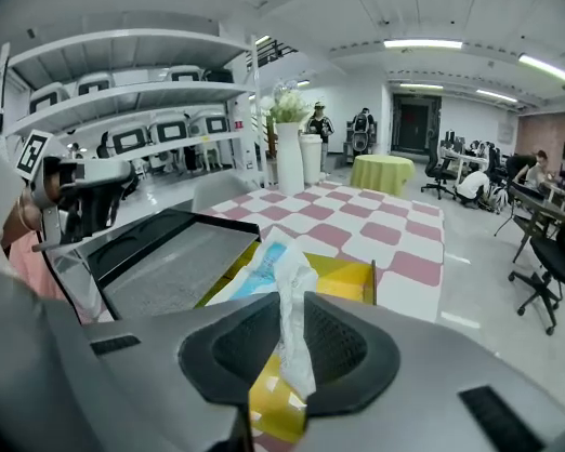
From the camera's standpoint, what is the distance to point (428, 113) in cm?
326.0

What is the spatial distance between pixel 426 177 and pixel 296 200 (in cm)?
443.9

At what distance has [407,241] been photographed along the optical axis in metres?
0.290

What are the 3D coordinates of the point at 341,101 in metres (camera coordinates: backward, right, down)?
(-3.717, 1.652, -3.536)

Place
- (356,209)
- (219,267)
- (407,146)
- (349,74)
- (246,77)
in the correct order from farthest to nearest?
(407,146) > (349,74) > (246,77) > (356,209) > (219,267)

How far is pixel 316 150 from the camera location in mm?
563

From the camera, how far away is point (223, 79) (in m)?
1.181

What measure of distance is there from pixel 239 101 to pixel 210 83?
494 mm

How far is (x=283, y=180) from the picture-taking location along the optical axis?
0.546 meters

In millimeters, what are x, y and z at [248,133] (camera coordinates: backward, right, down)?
(-1471, -349, -916)

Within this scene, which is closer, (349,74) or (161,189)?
(161,189)

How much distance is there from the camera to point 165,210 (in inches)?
12.93

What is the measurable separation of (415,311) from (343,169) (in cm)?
464.6

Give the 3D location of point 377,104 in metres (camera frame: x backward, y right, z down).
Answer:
(-3.192, 2.442, -3.135)

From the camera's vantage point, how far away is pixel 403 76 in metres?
2.731

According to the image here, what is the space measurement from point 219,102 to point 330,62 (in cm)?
323.8

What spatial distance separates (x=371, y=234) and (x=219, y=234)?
305mm

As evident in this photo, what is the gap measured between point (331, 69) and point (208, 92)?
4551 mm

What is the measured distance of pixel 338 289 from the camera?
218mm

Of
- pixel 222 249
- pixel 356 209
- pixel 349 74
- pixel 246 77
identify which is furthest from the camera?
pixel 349 74

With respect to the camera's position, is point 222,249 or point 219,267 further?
point 222,249

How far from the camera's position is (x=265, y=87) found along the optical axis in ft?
13.439

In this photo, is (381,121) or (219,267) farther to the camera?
(381,121)
